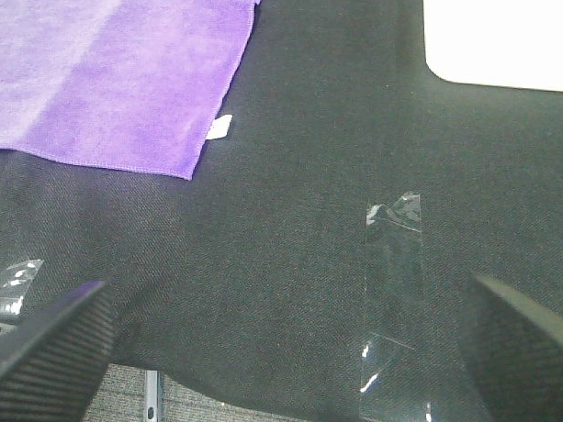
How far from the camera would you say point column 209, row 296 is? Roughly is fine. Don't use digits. thirty-five centimetres
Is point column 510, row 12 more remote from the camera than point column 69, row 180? yes
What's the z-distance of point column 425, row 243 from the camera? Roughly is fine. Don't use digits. thirty-seven centimetres
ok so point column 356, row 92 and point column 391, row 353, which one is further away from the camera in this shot point column 356, row 92
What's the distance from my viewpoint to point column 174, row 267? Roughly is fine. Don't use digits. thirty-six centimetres
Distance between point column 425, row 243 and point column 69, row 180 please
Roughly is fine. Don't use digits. thirty-one centimetres
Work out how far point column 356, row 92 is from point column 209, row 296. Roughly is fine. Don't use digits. twenty-five centimetres
